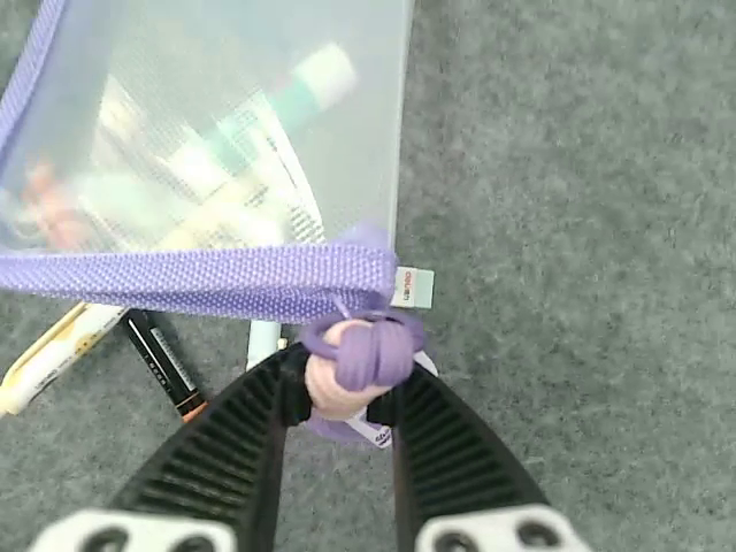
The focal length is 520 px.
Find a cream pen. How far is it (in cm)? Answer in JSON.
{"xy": [83, 327], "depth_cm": 17.4}
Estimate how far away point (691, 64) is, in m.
0.256
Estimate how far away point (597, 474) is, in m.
0.229
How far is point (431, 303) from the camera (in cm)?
22.1
